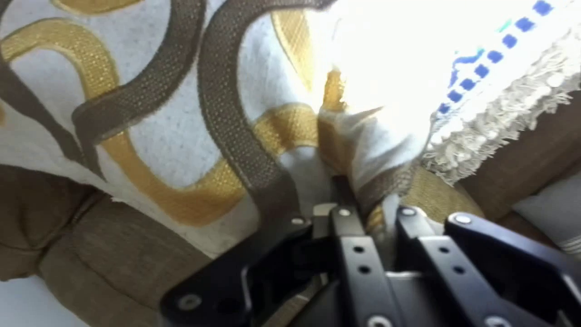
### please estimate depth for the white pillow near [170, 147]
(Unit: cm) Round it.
I'd say 15 cm.

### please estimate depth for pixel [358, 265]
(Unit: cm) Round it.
I'd say 9 cm.

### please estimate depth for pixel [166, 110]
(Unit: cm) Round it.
I'd say 15 cm.

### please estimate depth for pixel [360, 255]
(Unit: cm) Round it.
I'd say 9 cm.

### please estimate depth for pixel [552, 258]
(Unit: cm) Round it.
I'd say 10 cm.

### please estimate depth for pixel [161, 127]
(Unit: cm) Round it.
I'd say 15 cm.

